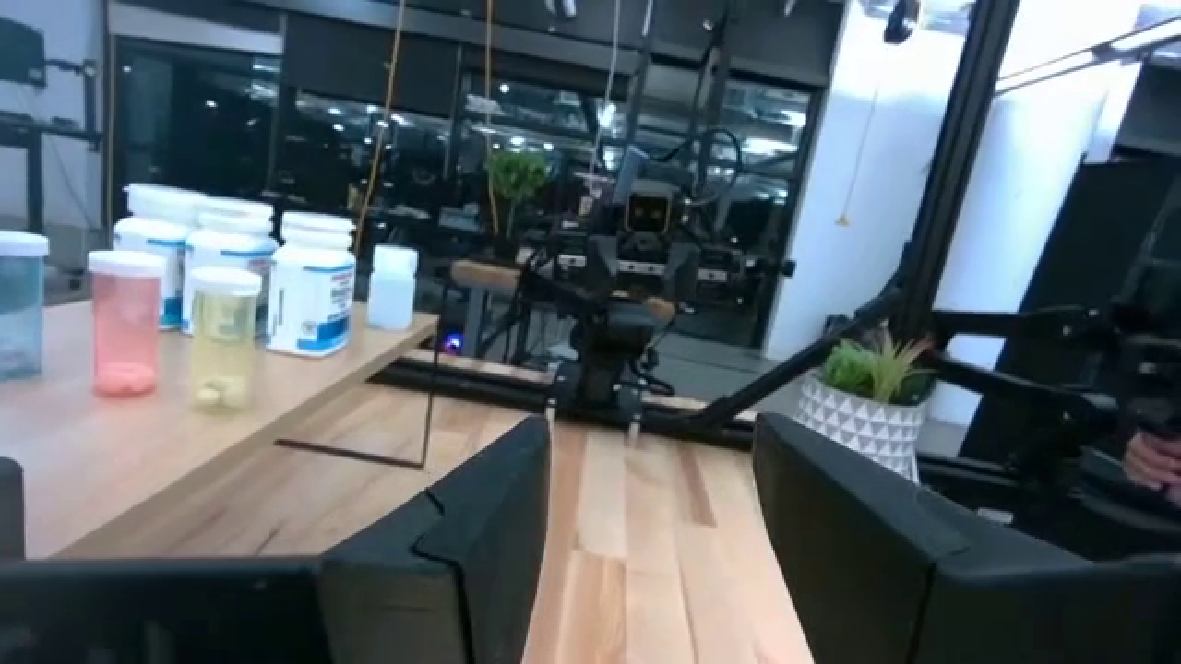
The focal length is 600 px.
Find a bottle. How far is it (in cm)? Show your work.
Position in the image: (220, 294)
Opposite edges: (218, 406), (227, 268)
Size in the image = √((227 - 218)² + (406 - 268)²) = 138 px
Physical size ≈ 6.1 cm
Depth = focal length × physical size / size in the image = 600 × 6.1 / 138 = 26.5 cm
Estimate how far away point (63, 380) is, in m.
0.267
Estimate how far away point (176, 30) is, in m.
3.675
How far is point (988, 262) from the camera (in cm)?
358.2
